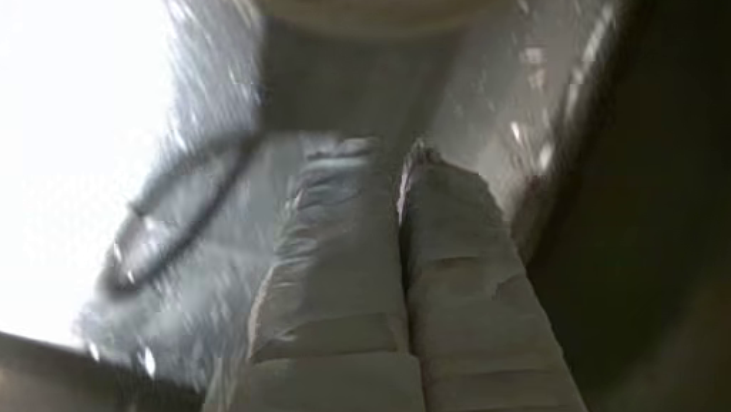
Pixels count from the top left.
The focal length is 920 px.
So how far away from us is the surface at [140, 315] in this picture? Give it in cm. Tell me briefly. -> Depth: 34.2 centimetres.
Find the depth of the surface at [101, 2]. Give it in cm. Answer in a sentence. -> Its depth is about 32.4 centimetres.
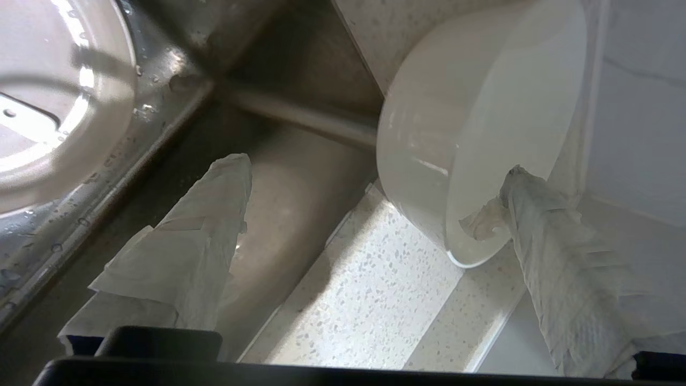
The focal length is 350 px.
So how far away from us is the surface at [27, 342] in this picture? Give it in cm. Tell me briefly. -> Depth: 23.4 centimetres.
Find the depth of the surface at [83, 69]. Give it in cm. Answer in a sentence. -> Its depth is about 21.3 centimetres.
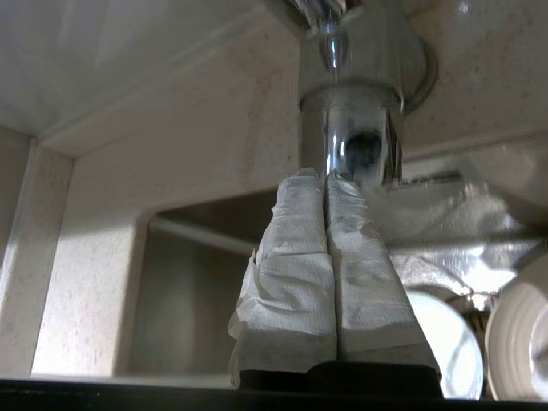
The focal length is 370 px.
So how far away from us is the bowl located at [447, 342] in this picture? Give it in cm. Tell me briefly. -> Depth: 30.5 centimetres.
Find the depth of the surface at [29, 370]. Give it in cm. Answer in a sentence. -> Its depth is about 37.4 centimetres.
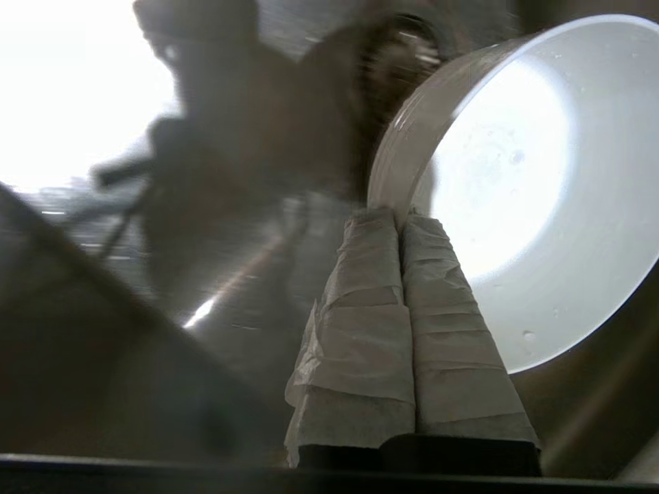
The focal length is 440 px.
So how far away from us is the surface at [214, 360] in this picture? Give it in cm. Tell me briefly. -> Depth: 31.1 centimetres.
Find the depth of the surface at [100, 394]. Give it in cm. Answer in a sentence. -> Its depth is about 27.7 centimetres.
